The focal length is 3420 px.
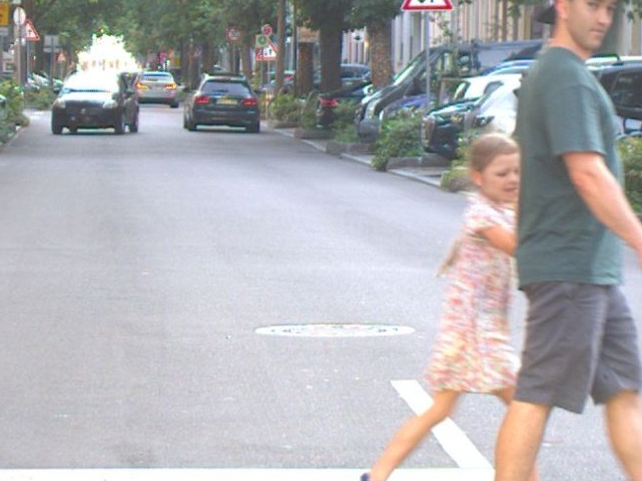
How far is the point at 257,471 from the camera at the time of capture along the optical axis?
12399mm

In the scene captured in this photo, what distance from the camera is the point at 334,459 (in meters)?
12.8

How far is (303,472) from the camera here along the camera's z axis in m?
12.4

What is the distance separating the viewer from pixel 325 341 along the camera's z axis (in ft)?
57.2
